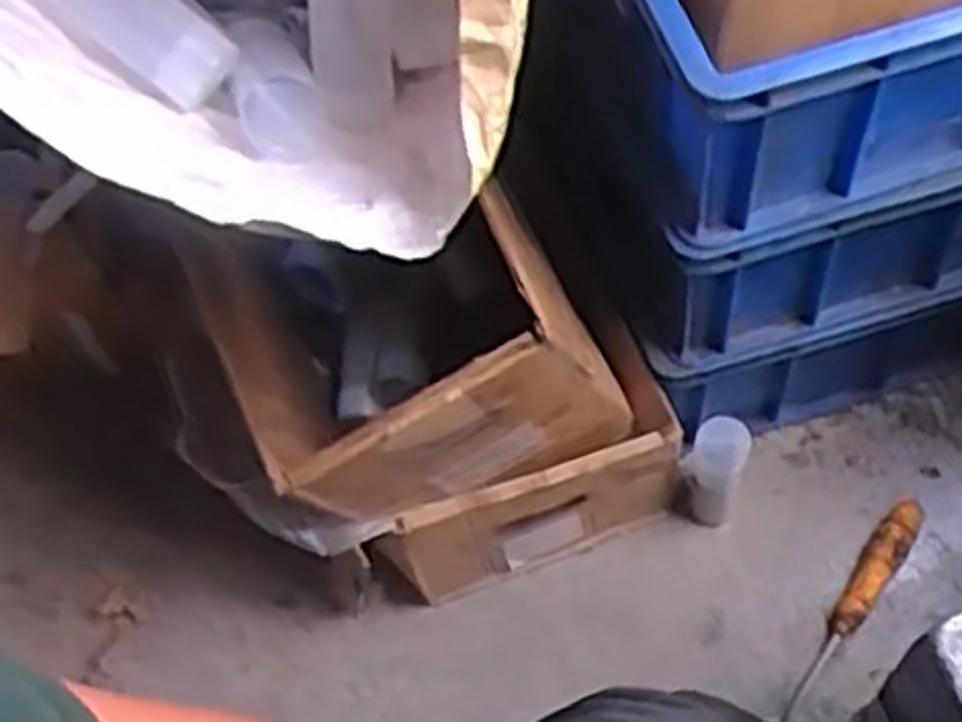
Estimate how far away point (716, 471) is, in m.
0.899
